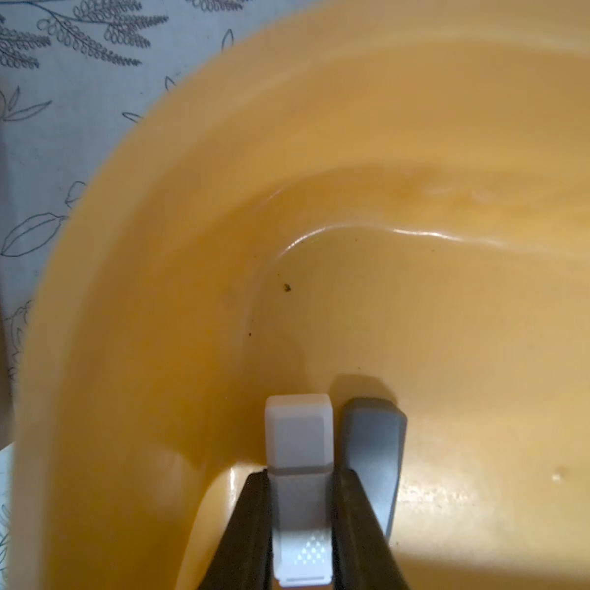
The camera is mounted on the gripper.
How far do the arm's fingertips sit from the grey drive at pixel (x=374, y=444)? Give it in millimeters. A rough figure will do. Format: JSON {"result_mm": 25}
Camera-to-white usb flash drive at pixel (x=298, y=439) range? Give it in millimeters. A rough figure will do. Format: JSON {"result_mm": 80}
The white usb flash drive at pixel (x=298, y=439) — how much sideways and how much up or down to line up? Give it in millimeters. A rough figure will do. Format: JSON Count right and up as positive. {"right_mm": 1, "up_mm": 23}
